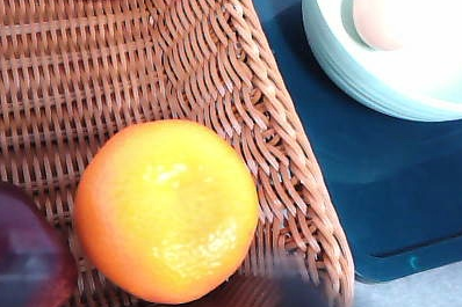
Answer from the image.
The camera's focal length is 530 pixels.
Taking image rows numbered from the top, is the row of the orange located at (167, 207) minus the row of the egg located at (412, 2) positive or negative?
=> Positive.
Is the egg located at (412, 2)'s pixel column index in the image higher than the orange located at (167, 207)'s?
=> Yes.
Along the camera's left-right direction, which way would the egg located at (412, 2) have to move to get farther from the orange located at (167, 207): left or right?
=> Right.
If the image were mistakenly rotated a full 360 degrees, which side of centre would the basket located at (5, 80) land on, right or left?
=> Left.
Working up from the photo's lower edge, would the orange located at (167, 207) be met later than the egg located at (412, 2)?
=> No.
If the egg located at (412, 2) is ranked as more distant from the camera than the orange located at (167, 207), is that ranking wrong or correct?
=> Correct.
